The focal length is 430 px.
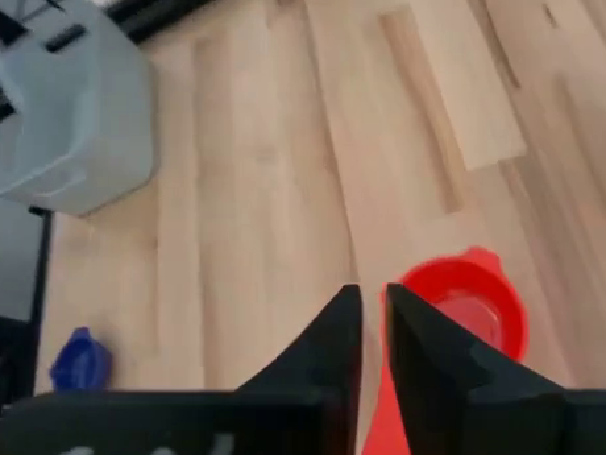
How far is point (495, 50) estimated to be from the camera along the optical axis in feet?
1.01

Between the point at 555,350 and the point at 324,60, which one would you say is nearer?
the point at 555,350

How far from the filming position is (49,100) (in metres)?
0.52

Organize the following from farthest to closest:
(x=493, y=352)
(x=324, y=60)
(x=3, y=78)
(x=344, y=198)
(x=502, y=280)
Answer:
(x=3, y=78)
(x=324, y=60)
(x=344, y=198)
(x=502, y=280)
(x=493, y=352)

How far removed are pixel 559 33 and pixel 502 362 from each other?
1.043 ft

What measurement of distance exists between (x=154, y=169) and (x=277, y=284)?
200mm

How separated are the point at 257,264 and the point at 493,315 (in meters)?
0.18

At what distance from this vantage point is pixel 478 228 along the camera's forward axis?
10.77 inches

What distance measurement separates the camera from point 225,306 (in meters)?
0.35

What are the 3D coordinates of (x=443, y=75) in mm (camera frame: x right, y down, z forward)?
(110, -119, 323)

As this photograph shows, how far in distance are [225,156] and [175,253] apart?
101mm

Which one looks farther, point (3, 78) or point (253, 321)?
point (3, 78)

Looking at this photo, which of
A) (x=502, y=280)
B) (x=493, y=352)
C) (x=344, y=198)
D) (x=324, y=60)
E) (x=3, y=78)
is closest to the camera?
(x=493, y=352)

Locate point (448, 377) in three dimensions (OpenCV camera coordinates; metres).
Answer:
(0.022, 0.023, 0.062)

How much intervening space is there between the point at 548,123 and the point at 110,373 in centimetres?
40.4

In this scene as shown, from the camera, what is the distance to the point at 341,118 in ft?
1.17

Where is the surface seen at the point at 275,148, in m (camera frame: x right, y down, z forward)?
(-0.023, -0.070, 0.379)

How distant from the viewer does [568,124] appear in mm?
267

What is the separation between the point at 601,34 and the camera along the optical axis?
27.4 centimetres

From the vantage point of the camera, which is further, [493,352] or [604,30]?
[604,30]

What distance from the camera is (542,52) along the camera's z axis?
0.955ft

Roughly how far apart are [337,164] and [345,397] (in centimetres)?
28.9

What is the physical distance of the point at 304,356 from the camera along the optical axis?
0.218 ft
